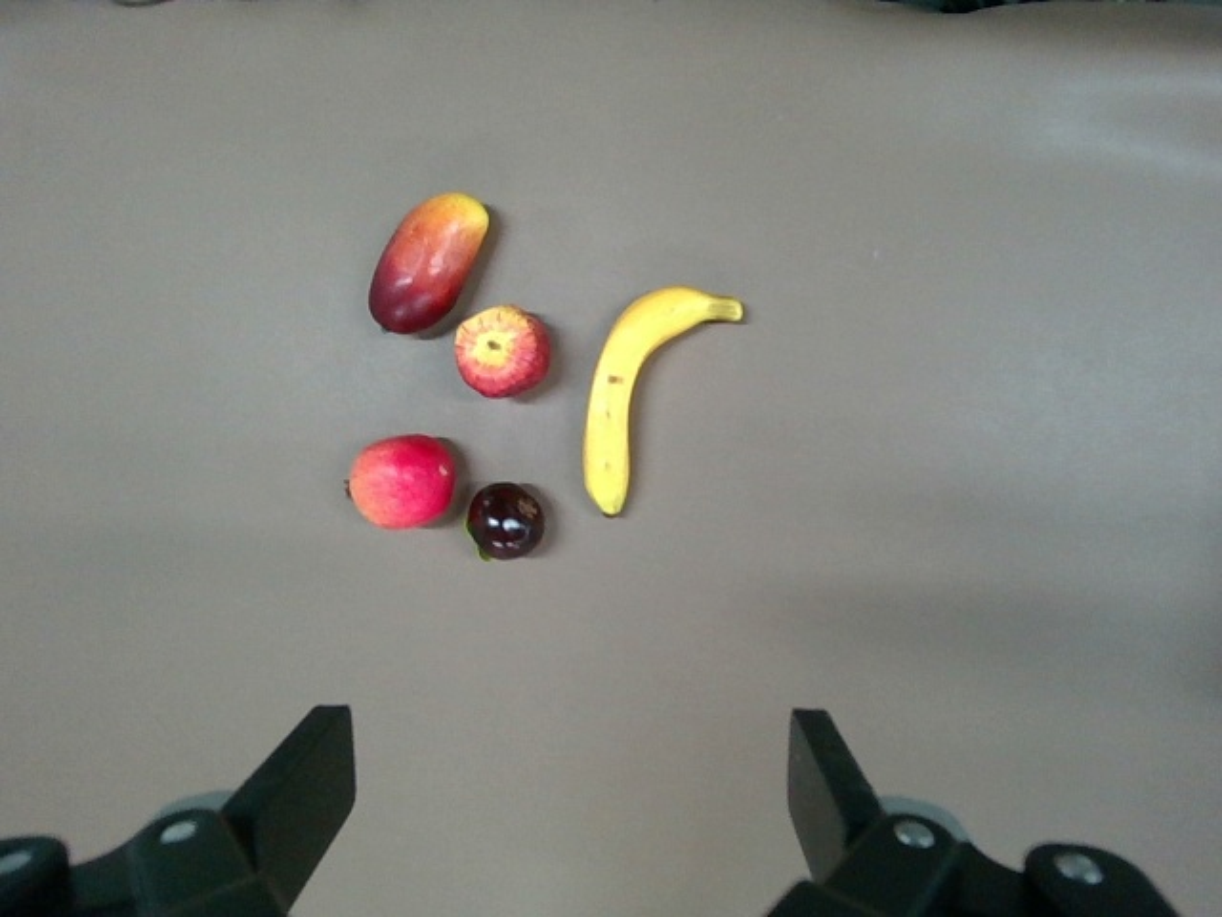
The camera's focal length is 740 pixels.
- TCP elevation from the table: 43.5cm
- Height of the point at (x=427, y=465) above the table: 5.5cm
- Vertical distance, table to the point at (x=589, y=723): 0.0cm
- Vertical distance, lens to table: 59.3cm
